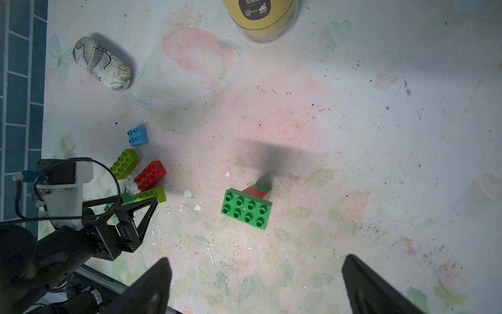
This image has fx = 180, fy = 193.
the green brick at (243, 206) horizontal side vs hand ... left
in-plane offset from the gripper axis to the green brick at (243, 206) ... 1.5 cm left, then 6.3 cm down
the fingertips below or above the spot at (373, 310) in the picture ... above
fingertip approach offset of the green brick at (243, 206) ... 11.9 cm
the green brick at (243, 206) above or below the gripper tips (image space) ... above
